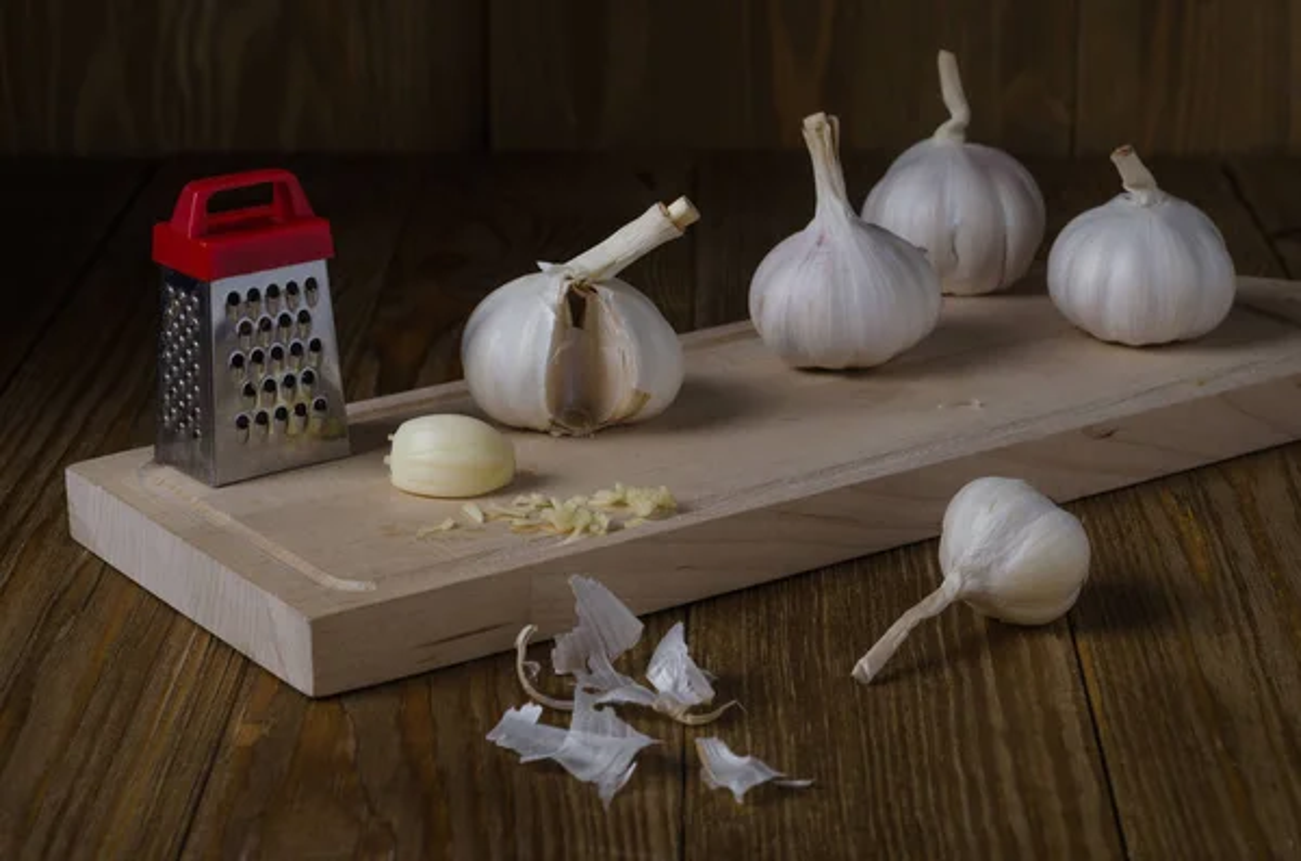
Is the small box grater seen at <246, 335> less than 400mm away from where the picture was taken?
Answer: Nope
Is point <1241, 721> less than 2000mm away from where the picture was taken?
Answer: Yep
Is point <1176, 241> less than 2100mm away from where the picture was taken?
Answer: Yep
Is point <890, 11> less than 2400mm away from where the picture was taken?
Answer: Yep
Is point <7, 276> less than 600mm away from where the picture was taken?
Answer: Nope
